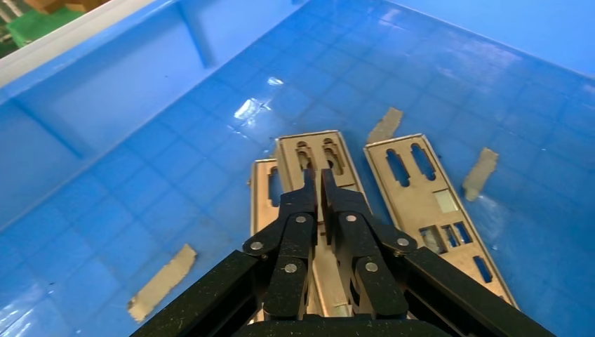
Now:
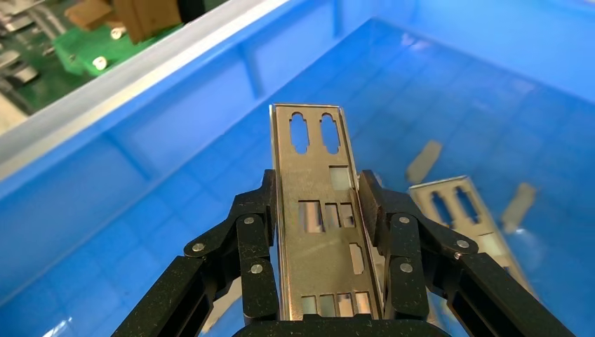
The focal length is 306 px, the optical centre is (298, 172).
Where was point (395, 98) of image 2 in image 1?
[355, 66]
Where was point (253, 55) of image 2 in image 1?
[197, 18]
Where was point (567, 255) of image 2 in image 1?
[528, 222]
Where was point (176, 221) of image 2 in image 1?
[113, 203]
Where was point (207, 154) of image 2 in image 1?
[150, 129]
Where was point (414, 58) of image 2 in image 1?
[376, 24]
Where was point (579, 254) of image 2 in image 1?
[539, 220]
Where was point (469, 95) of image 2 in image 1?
[432, 62]
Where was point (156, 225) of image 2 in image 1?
[90, 208]
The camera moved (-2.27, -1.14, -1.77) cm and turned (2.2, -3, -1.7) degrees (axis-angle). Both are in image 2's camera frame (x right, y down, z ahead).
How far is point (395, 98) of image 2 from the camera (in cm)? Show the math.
Match in image 1: (355, 66)
Lens distortion: small
Without the rotation = (355, 66) rotated by (-2.2, 3, 1.7) degrees = (374, 80)
Disparity in x = 374 − 395 = -21 px
Pixels from centre = 374 − 298 = 76 px
Depth = (focal length × move right − pixels from centre × move ahead) ÷ disparity = (306 × (-2.27) − 76 × (-1.77)) ÷ (-21) = (-694.62 − (-134.52)) ÷ (-21) = -560.1 ÷ (-21) = 26.7 cm
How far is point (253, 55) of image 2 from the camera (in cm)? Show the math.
Match in image 1: (197, 18)
Lens distortion: small
Without the rotation = (197, 18) rotated by (-2.2, 3, 1.7) degrees = (220, 32)
Disparity in x = 220 − 253 = -33 px
Pixels from centre = 220 − 298 = -78 px
Depth = (focal length × move right − pixels from centre × move ahead) ÷ disparity = (306 × (-2.27) − (-78) × (-1.77)) ÷ (-33) = (-694.62 − 138.06) ÷ (-33) = -832.68 ÷ (-33) = 25.2 cm
